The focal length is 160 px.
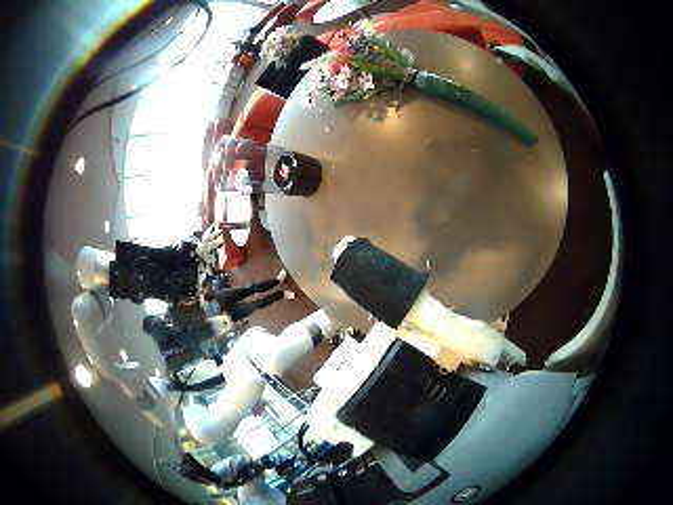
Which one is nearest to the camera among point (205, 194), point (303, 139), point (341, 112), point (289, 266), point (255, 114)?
point (341, 112)

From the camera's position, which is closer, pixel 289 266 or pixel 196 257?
pixel 196 257

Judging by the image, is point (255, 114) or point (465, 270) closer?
point (465, 270)

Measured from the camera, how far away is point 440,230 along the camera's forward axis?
254mm

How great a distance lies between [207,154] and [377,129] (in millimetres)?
5302

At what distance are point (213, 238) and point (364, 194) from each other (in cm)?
31.5

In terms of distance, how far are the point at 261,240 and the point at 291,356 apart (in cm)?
228.5

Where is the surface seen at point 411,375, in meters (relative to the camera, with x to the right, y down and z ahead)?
(0.214, 0.339, 0.320)

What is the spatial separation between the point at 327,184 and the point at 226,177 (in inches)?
9.79

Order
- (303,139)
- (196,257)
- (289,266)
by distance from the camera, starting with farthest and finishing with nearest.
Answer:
1. (289,266)
2. (303,139)
3. (196,257)

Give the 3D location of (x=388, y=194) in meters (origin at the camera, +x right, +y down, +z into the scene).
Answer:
(0.119, -0.112, 0.309)

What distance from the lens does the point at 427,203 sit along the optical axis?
10.28 inches

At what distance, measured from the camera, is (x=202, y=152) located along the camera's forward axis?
318.3cm

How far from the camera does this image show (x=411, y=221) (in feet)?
0.94

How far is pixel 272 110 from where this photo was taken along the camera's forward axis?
1022mm

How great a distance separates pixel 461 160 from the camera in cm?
20.4

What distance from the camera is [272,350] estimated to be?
341 millimetres

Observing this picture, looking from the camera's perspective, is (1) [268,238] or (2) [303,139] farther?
(1) [268,238]

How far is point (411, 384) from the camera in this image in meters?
0.30

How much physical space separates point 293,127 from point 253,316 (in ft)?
12.91

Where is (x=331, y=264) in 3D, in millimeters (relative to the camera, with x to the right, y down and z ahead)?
(1, 43, 439)

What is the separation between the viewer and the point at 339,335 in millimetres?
555

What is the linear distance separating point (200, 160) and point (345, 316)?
537.8 cm
